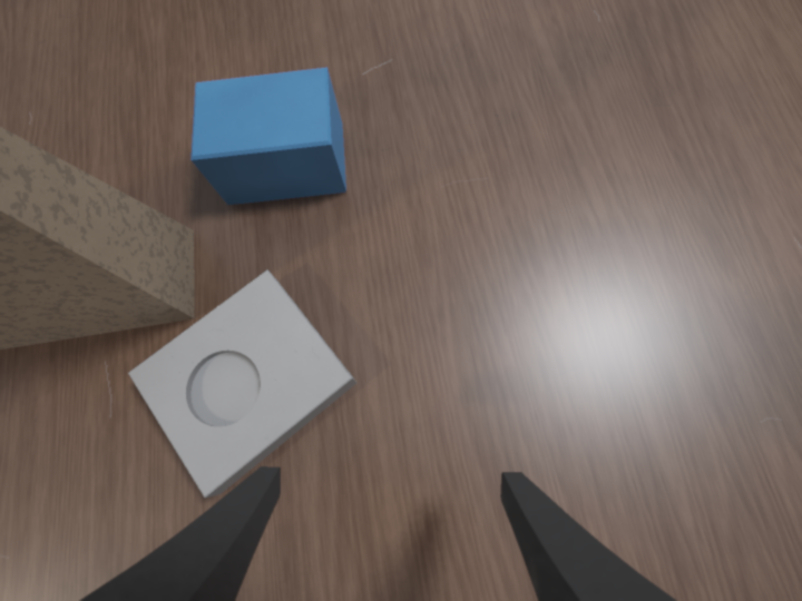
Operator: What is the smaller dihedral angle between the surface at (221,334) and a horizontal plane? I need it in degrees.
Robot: Approx. 0°.
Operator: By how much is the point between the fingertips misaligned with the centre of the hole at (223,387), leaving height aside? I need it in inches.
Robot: Approx. 3 in.
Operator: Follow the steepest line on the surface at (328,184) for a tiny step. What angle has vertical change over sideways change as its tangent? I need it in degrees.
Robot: Approx. 90°.
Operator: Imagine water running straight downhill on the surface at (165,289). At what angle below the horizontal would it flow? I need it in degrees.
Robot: Approx. 90°.
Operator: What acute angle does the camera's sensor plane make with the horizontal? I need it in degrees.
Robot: Approx. 18°.
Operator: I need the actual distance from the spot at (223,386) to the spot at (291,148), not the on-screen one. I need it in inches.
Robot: Approx. 4 in.
